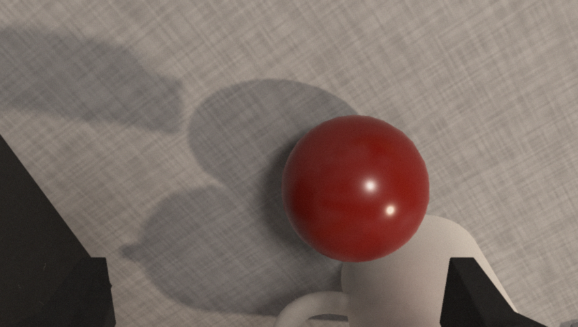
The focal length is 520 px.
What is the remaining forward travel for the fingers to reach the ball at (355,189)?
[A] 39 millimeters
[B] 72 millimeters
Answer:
A
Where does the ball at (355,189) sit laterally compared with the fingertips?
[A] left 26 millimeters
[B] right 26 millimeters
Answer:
B
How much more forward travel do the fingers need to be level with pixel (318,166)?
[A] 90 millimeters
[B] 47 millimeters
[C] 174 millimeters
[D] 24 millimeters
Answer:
B
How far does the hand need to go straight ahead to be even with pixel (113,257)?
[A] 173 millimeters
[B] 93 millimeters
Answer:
B
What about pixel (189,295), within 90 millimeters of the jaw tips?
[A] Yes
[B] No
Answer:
B
